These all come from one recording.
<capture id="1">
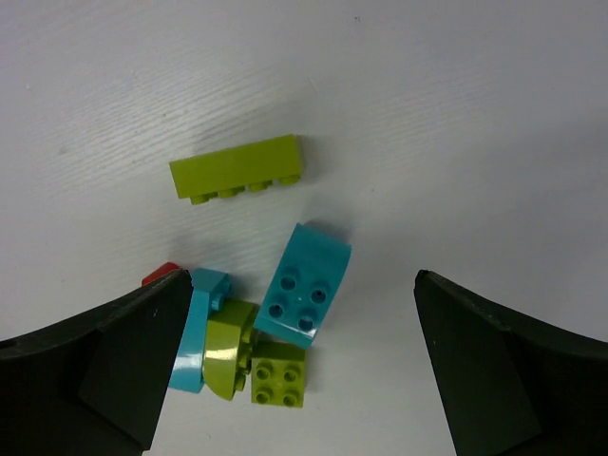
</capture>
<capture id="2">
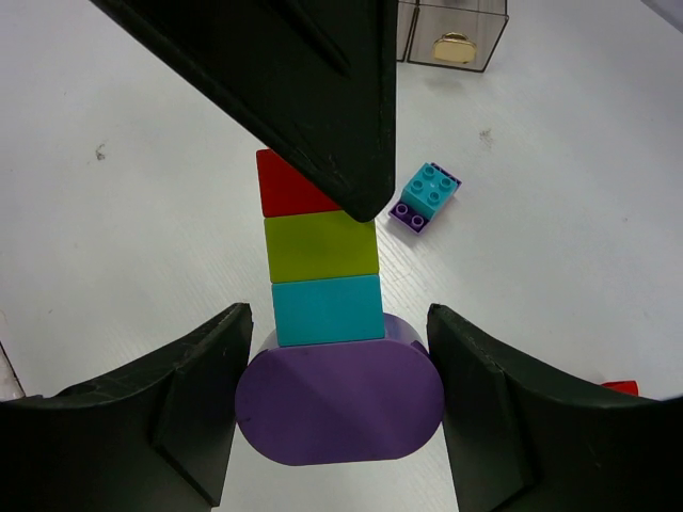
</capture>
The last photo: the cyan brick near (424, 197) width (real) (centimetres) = 3.2
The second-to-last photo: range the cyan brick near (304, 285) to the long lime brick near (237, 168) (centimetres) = 6.6
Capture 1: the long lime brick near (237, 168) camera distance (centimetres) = 18.3
